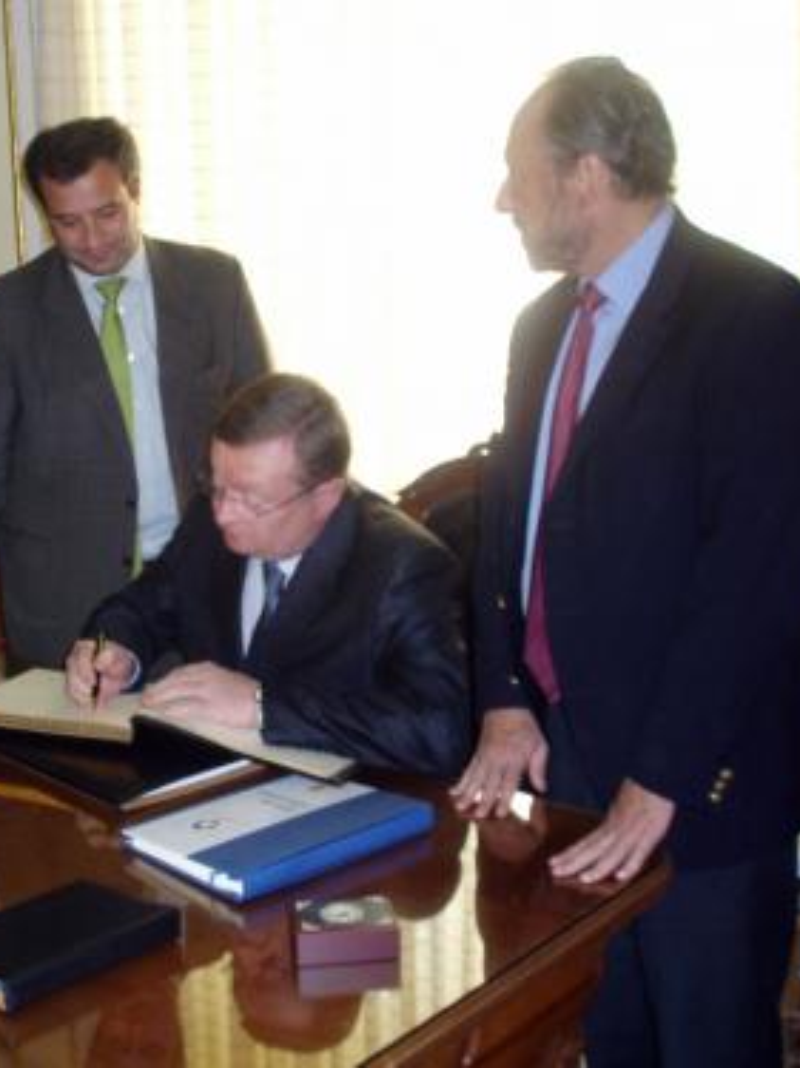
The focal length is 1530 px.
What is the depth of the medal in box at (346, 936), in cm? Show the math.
Opposite edges: (293, 935), (399, 927)
Real size ≈ 10.0 cm
Size in pixels = sqrt((399 - 293)^2 + (935 - 927)^2) = 106 px
Depth = focal length * real size / size in pixels = 1530 * 10.0 / 106 = 144.3 cm
